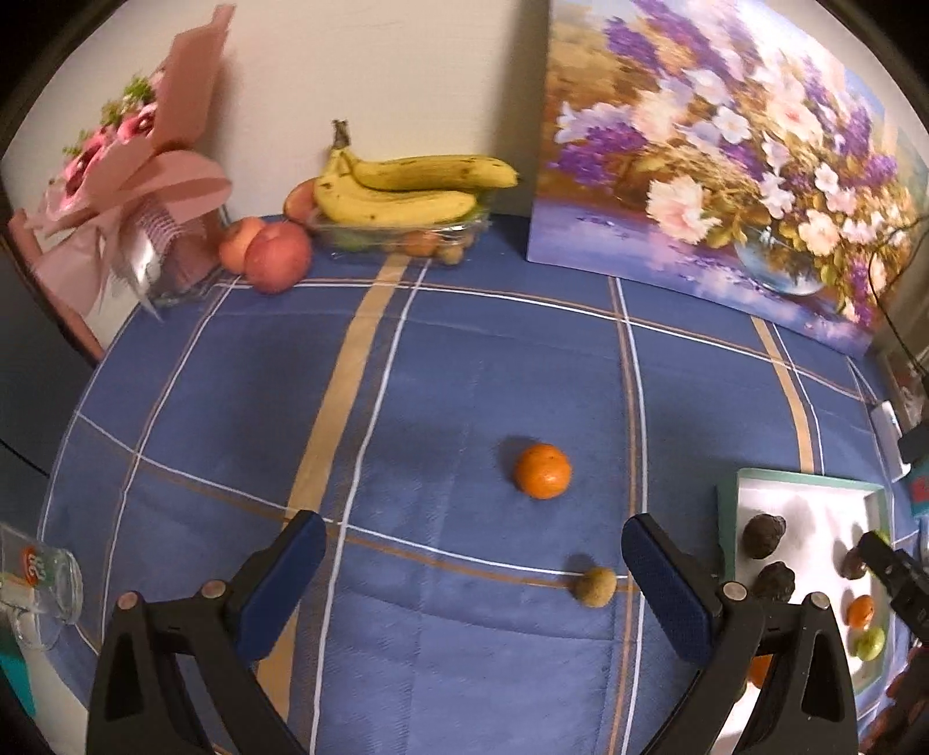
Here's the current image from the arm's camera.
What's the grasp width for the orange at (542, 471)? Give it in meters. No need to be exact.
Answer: 0.04 meters
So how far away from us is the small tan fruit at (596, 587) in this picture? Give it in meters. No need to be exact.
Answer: 0.18 meters
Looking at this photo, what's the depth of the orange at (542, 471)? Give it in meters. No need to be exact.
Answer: 0.21 meters
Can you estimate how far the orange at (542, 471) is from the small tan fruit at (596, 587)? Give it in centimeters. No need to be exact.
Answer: 8 centimeters
